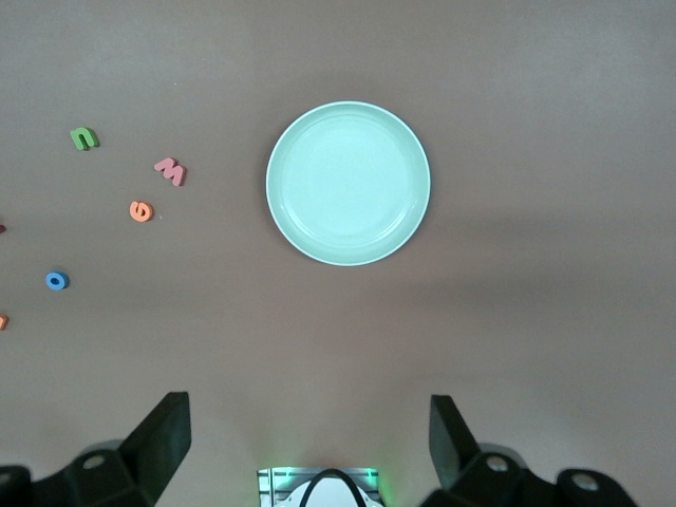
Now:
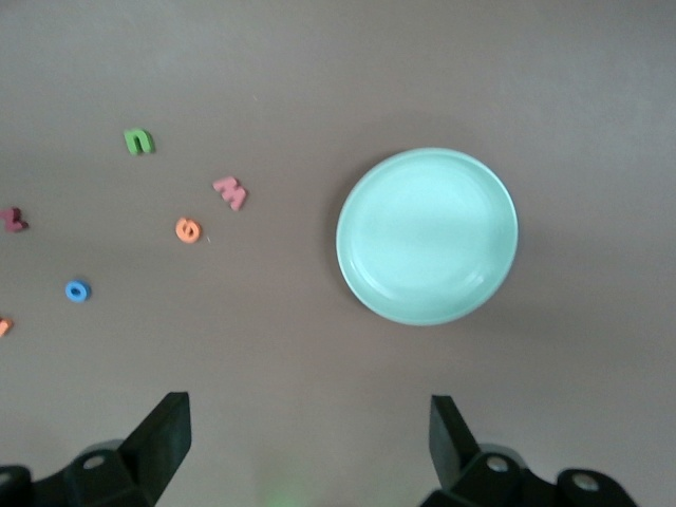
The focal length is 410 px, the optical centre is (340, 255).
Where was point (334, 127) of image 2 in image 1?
[249, 98]
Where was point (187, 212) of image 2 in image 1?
[137, 195]
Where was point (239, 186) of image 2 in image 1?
[177, 164]
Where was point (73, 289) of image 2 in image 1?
[52, 280]
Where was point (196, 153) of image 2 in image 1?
[135, 141]
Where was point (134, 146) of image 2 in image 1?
[80, 143]
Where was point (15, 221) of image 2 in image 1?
out of view
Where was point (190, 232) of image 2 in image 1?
[143, 213]
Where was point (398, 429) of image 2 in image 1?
[365, 369]
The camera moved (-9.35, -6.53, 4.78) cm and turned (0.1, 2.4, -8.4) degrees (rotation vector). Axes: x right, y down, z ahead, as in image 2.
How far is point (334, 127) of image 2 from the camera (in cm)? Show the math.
Match in image 1: (249, 98)
Lens distortion: small
Corrected for the turn = (249, 98) rotated by (-0.1, -2.4, 8.4) degrees = (255, 84)
Shift in x = 255 - 334 = -79 px
Pixels from centre = 255 - 340 = -85 px
Depth = (focal length * move right - pixels from centre * move ahead) / shift = (410 * (-9.35) - (-85) * 4.78) / (-79) = (-3833.5 - (-406.3)) / (-79) = -3427.2 / (-79) = 43.4 cm
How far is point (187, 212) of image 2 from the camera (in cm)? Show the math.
Match in image 1: (137, 195)
Lens distortion: small
Corrected for the turn = (137, 195) rotated by (-0.1, -2.4, 8.4) degrees = (127, 164)
Shift in x = 127 - 187 = -60 px
Pixels from centre = 127 - 340 = -213 px
Depth = (focal length * move right - pixels from centre * move ahead) / shift = (410 * (-9.35) - (-213) * 4.78) / (-60) = (-3833.5 - (-1018.14)) / (-60) = -2815.36 / (-60) = 46.9 cm
